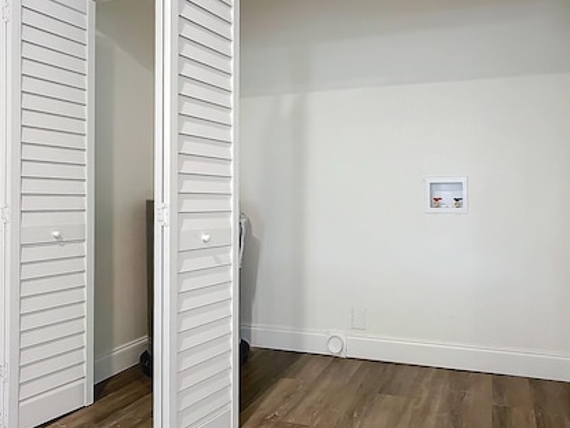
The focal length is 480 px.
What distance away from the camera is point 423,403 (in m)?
2.43

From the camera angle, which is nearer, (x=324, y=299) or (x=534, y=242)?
(x=534, y=242)

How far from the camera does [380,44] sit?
3014mm

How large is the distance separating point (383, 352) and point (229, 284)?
1.36m

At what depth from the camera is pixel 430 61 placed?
2.88 meters

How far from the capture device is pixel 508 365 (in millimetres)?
2734

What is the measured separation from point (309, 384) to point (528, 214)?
1.59 m

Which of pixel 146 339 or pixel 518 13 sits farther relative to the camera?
pixel 146 339

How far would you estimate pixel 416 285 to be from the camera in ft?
9.74

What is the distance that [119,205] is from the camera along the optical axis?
3057 mm

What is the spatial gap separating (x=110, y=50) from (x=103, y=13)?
0.67 ft

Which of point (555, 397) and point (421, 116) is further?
point (421, 116)

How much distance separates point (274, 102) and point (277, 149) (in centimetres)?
33

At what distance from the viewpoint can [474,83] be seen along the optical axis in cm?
277

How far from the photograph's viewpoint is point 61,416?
247 centimetres

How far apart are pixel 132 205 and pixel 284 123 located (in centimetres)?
112

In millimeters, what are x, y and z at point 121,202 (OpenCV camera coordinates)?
(-980, -72, 3076)

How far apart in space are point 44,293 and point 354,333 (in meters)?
1.78

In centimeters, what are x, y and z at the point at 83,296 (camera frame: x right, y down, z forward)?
(-99, 41, 255)

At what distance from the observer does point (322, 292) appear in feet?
10.7

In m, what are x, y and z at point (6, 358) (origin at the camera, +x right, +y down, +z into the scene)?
(-1.18, 0.62, 2.26)
